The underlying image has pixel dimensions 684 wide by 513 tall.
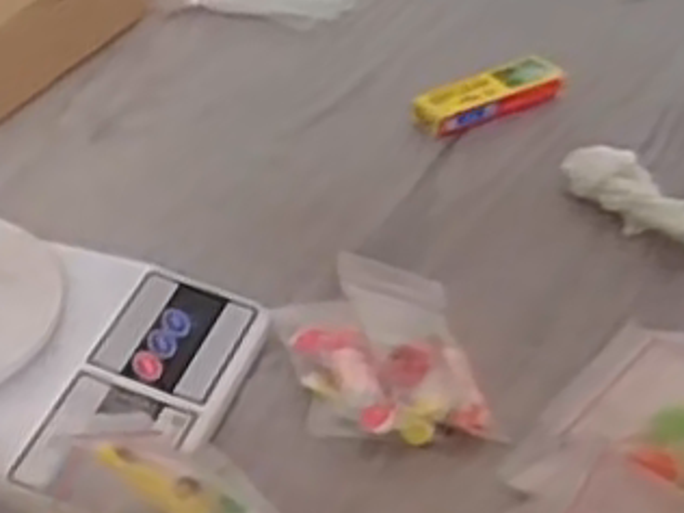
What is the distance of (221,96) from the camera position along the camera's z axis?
77.2cm

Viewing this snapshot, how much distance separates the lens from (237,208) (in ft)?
2.289

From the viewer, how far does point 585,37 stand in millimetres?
781

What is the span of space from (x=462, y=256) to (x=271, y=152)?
149 millimetres

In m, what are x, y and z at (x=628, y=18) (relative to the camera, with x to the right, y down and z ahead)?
(0.162, -0.136, 0.804)

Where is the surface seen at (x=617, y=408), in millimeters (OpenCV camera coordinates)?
(102, 57, 506)

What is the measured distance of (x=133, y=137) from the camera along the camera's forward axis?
73.8 centimetres

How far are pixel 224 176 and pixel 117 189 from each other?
0.061 m

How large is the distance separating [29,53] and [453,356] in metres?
0.350

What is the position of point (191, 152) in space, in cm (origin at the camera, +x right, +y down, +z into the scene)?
(-8.5, -5.9, 73.3)

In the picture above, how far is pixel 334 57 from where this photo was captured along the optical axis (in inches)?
31.43

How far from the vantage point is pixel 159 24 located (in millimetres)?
818

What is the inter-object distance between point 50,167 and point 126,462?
0.269m

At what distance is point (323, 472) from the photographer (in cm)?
52.0

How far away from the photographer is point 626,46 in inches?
30.57

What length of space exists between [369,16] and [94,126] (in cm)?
18.4

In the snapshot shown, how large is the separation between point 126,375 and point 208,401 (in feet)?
0.122

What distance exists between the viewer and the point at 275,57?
2.620 feet
